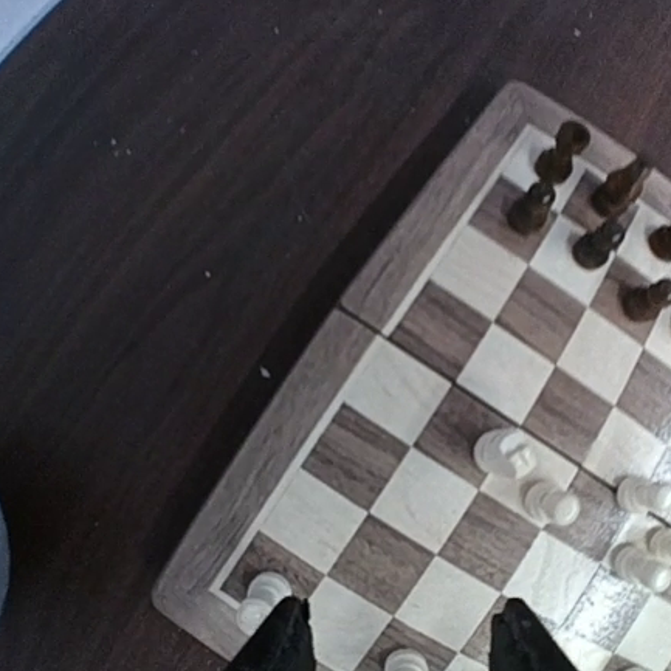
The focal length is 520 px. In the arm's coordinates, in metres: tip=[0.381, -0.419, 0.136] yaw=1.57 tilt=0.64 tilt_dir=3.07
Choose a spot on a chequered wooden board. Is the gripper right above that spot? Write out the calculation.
Chequered wooden board: pixel (408, 546)
Where the gripper would land: (389, 549)
Error right in the image ≈ 0.007 m
Error up in the image ≈ 0.002 m
Image right, in the arm's axes = (cos(yaw), sin(yaw)) = (cos(1.57), sin(1.57)) = (0.001, 1.000)
Image up, in the arm's axes = (-sin(yaw), cos(yaw)) = (-1.000, 0.001)
Move = error right · image right + error up · image up = 0.007 · (0.001, 1.000) + 0.002 · (-1.000, 0.001) = (-0.002, 0.007) m
New position = tip + move = (0.381, -0.419) + (-0.002, 0.007) = (0.379, -0.412) m
Length of the move = √((-0.002)² + 0.007²) = 0.007 m
Lined up (within 0.02 m)? 0.007 < 0.02, so yes
